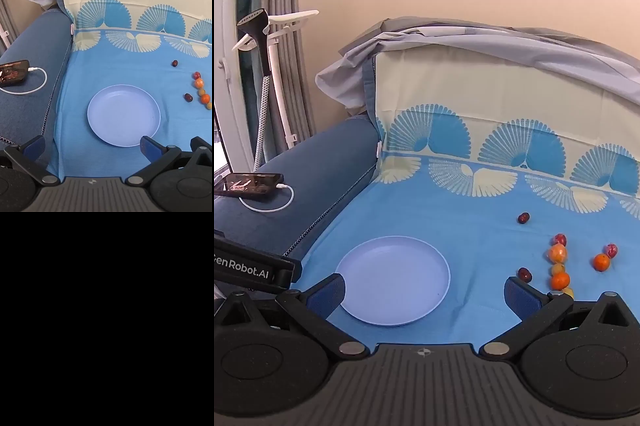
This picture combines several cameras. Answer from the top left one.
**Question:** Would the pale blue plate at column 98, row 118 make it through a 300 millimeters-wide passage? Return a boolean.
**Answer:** true

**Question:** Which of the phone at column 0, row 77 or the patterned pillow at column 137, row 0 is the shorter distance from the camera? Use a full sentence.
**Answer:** Measured from the camera, the closer of the phone at column 0, row 77 and the patterned pillow at column 137, row 0 is the phone.

